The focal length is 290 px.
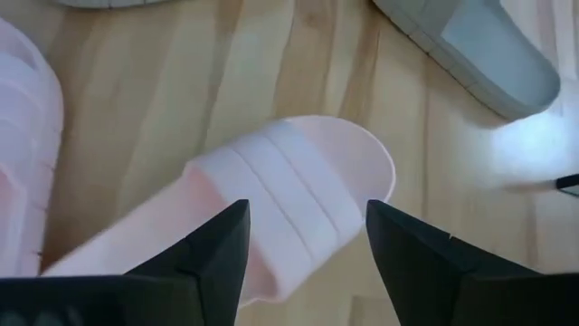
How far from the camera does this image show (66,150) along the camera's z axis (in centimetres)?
20.3

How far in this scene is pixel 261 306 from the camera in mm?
209

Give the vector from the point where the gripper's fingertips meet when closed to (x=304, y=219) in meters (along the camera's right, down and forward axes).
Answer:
(0.000, 0.018, 0.077)

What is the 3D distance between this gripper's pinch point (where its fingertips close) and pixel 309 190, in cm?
8.2

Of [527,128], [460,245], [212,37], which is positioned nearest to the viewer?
[460,245]

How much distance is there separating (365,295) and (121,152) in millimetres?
212

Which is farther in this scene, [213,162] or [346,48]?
[346,48]

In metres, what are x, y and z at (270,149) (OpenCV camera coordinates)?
(-0.012, -0.008, 0.192)

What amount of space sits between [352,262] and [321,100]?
0.14 m

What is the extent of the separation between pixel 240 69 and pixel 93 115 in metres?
0.12

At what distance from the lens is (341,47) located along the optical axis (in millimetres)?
279

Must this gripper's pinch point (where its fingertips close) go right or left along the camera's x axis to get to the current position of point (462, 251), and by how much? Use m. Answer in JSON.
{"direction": "right", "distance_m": 0.029}

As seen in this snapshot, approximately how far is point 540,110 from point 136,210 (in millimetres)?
368

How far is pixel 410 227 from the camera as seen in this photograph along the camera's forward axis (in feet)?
0.26

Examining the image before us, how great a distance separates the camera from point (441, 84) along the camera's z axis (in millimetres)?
297

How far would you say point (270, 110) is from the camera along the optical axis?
0.25 m

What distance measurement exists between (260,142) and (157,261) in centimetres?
13.4

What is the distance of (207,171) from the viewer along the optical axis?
0.18 metres

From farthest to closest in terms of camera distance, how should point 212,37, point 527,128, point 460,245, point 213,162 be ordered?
point 527,128 > point 212,37 > point 213,162 > point 460,245

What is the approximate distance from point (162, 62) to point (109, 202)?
11.5cm

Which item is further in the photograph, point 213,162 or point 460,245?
point 213,162

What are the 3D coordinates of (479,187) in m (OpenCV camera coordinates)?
(0.181, 0.025, 0.278)

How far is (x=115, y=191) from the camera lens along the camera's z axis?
20.5 centimetres

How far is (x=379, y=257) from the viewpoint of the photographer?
95mm

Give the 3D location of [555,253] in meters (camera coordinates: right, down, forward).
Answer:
(0.253, 0.087, 0.277)

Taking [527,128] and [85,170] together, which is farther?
[527,128]

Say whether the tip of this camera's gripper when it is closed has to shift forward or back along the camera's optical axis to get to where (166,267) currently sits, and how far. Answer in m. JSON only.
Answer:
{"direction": "back", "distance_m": 0.048}
